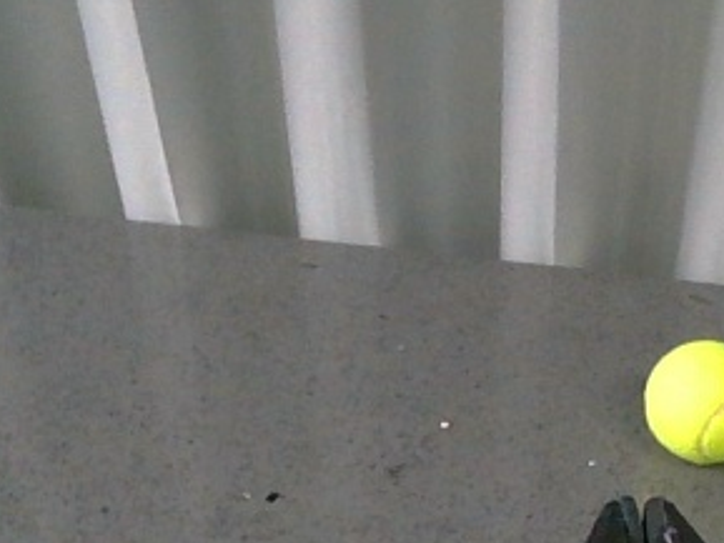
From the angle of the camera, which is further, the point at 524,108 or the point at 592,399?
the point at 524,108

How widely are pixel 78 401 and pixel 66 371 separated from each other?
34mm

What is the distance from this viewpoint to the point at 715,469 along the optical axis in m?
0.51

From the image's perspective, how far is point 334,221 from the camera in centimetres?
76.3

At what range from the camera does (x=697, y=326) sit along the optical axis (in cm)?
64.4

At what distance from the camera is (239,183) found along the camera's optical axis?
78.8 cm

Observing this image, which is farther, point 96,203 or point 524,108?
point 96,203

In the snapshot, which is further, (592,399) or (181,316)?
(181,316)

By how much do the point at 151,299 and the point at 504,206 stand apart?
0.25 meters

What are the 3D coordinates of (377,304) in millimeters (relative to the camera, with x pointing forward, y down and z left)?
(686, 22, -12)

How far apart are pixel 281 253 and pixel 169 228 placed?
98mm

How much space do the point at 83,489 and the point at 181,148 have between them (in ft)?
1.02

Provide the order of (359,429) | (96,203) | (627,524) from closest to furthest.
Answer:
1. (627,524)
2. (359,429)
3. (96,203)

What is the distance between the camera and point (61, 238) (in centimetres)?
78.3

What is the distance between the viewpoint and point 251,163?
77.5 cm

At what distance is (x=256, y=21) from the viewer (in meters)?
0.71

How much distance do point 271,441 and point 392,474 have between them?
7.2 centimetres

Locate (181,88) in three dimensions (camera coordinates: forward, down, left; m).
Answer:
(0.746, -0.128, 0.124)

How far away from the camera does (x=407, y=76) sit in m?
0.69

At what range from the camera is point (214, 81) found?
29.54 inches

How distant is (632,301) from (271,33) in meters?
0.31

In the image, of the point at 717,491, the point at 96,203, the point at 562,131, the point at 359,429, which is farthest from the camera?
the point at 96,203

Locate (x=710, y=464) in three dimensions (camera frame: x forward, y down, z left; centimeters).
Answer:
(51.3, 10.4, -18.7)
